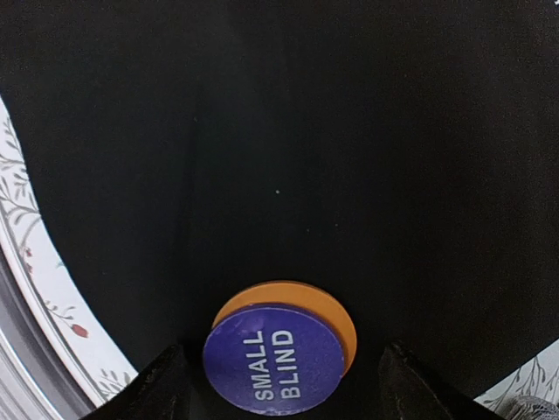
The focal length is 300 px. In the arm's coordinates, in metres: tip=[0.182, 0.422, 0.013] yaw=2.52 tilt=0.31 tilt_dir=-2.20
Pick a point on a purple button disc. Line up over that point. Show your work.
Purple button disc: pixel (274, 359)
Spot straight below the gripper: (285, 360)
Error right in the picture: about -0.003 m
Error up in the picture: about 0.011 m
Picture right, in the arm's axes = (cos(yaw), sin(yaw)) = (cos(2.52), sin(2.52)) = (-0.813, 0.582)
Picture up, in the arm's axes = (-sin(yaw), cos(yaw)) = (-0.582, -0.813)
Move = error right * picture right + error up * picture up = -0.003 * (-0.813, 0.582) + 0.011 * (-0.582, -0.813) = (-0.004, -0.011) m
Goal = tip + move = (0.182, 0.422) + (-0.004, -0.011) = (0.178, 0.411) m
Distance to move = sqrt((-0.004)^2 + (-0.011)^2) = 0.012 m
Already lined up (within 0.02 m)? 0.012 < 0.02, so yes
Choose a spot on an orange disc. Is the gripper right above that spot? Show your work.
Orange disc: pixel (293, 293)
Spot straight below the gripper: (285, 360)
Error right in the picture: about 0.003 m
Error up in the picture: about 0.028 m
Picture right, in the arm's axes = (cos(yaw), sin(yaw)) = (cos(2.52), sin(2.52)) = (-0.813, 0.582)
Picture up, in the arm's axes = (-sin(yaw), cos(yaw)) = (-0.582, -0.813)
Move = error right * picture right + error up * picture up = 0.003 * (-0.813, 0.582) + 0.028 * (-0.582, -0.813) = (-0.019, -0.021) m
Goal = tip + move = (0.182, 0.422) + (-0.019, -0.021) = (0.163, 0.401) m
Distance to move = sqrt((-0.019)^2 + (-0.021)^2) = 0.028 m
Lined up (within 0.02 m)? 0.028 >= 0.02, so no
